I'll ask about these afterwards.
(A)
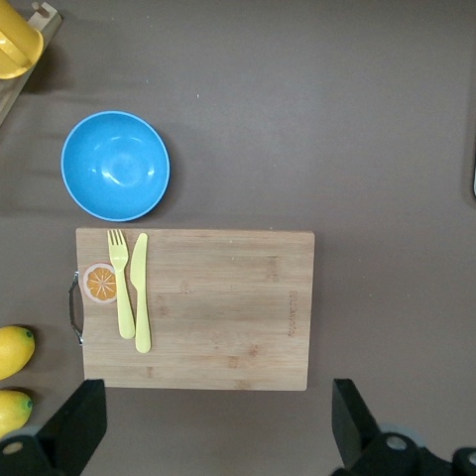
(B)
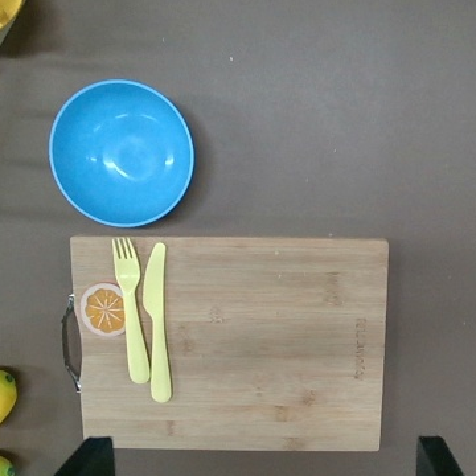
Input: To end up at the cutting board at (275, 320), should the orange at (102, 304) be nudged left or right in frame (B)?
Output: right
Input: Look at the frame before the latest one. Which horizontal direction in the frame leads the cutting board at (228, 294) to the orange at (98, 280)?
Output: left
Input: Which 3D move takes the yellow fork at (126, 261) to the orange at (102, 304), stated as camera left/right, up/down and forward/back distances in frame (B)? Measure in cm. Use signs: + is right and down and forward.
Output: -2.8, +4.6, +0.9
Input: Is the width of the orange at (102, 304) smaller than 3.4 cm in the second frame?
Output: no
